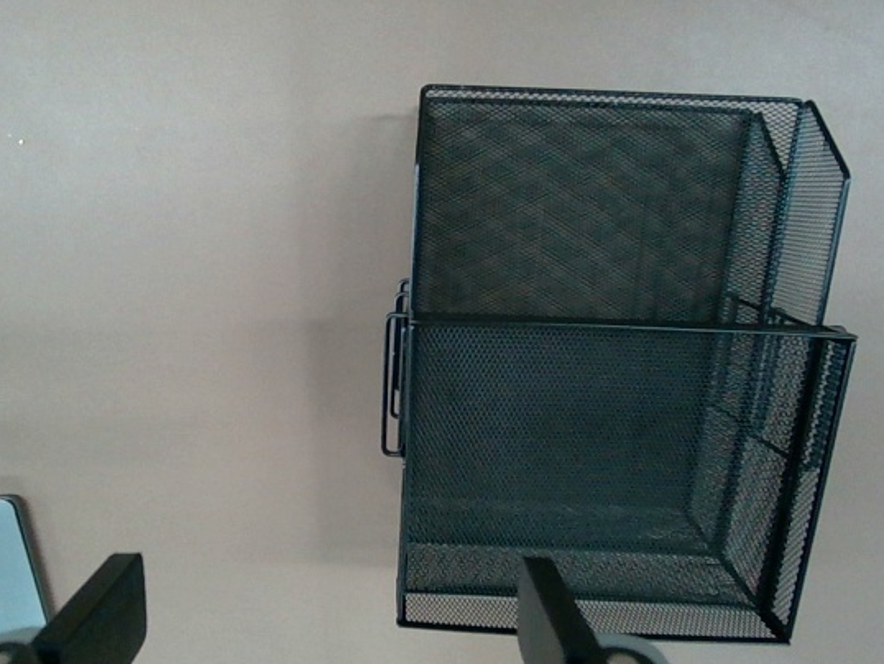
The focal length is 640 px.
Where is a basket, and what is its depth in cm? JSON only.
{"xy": [615, 370], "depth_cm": 50.5}
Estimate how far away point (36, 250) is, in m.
0.506
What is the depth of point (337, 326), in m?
0.511
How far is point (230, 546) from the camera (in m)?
0.562
